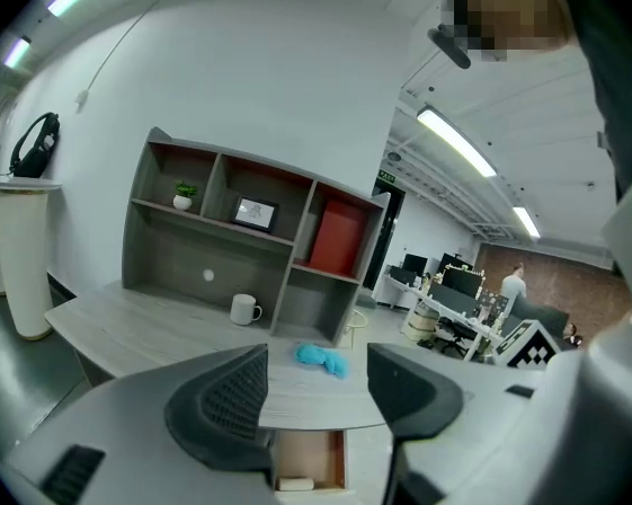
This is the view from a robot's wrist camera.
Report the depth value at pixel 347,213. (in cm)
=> Approximately 64.2 cm.
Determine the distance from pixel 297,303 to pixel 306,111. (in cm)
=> Approximately 81.4 cm.
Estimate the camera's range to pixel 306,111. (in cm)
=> Approximately 58.9 cm.
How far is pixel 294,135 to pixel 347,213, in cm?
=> Approximately 37.8 cm.
